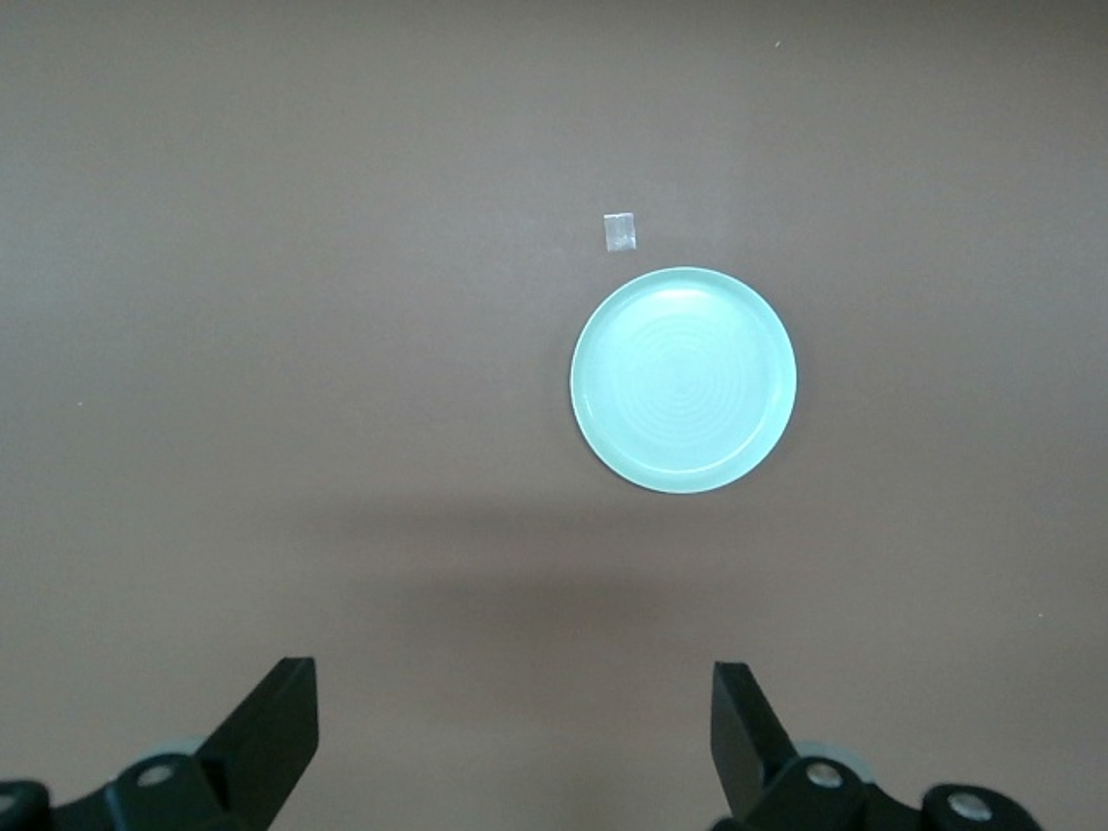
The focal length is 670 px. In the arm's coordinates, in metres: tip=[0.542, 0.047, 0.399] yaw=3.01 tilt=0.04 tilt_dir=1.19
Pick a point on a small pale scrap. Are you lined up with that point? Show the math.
Small pale scrap: pixel (617, 224)
Spot straight below the gripper: (552, 436)
Gap right in the picture: about 0.056 m
Gap up in the picture: about 0.174 m
Picture right, in the arm's axes = (cos(yaw), sin(yaw)) = (cos(3.01), sin(3.01)) = (-0.991, 0.131)
Picture up, in the arm's axes = (-sin(yaw), cos(yaw)) = (-0.131, -0.991)
Move = gap right * picture right + gap up * picture up = 0.056 * (-0.991, 0.131) + 0.174 * (-0.131, -0.991) = (-0.078, -0.165) m
Goal = tip + move = (0.542, 0.047) + (-0.078, -0.165) = (0.464, -0.118) m
Length of the move = sqrt((-0.078)^2 + (-0.165)^2) = 0.183 m
Lined up (within 0.02 m)? 0.183 >= 0.02, so no
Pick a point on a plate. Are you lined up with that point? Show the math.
Plate: pixel (682, 373)
Spot straight below the gripper: (552, 436)
Gap right in the picture: about 0.109 m
Gap up in the picture: about 0.052 m
Picture right, in the arm's axes = (cos(yaw), sin(yaw)) = (cos(3.01), sin(3.01)) = (-0.991, 0.131)
Picture up, in the arm's axes = (-sin(yaw), cos(yaw)) = (-0.131, -0.991)
Move = gap right * picture right + gap up * picture up = 0.109 * (-0.991, 0.131) + 0.052 * (-0.131, -0.991) = (-0.115, -0.037) m
Goal = tip + move = (0.542, 0.047) + (-0.115, -0.037) = (0.427, 0.010) m
Length of the move = sqrt((-0.115)^2 + (-0.037)^2) = 0.121 m
Lined up (within 0.02 m)? 0.121 >= 0.02, so no
